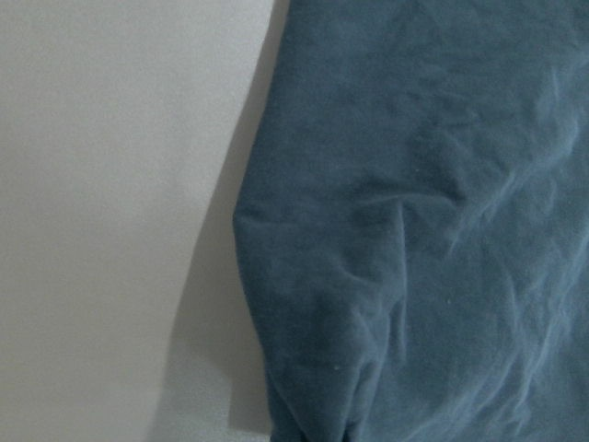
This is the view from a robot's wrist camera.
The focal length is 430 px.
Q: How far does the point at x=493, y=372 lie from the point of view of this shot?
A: Estimated at 0.21 meters.
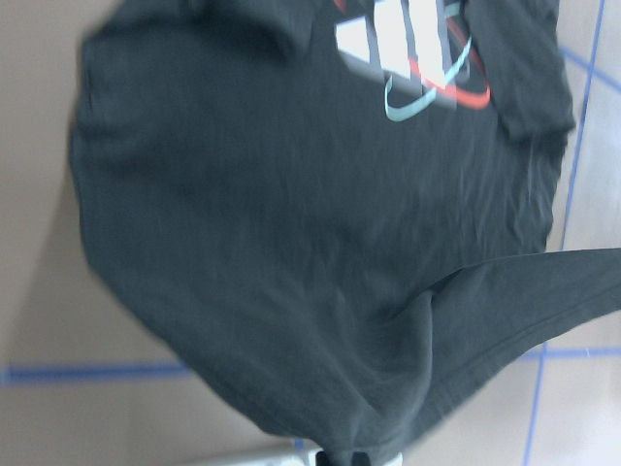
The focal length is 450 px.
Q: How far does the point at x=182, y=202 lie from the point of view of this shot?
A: Estimated at 0.34 meters.
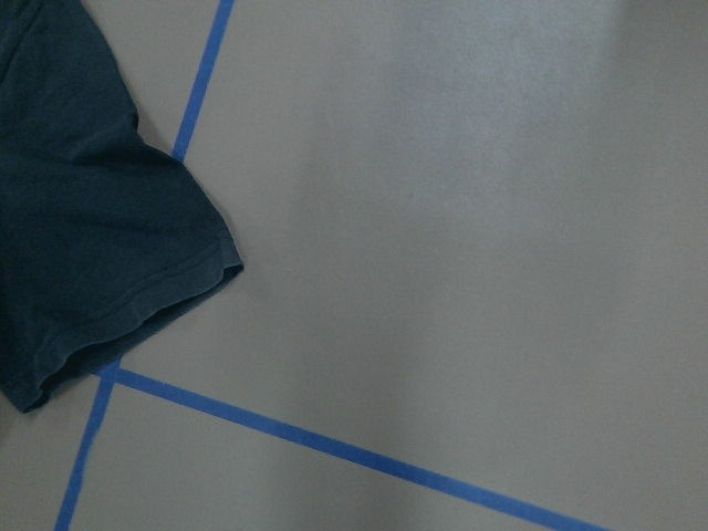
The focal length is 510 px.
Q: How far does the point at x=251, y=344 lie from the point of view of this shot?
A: Estimated at 0.33 meters.
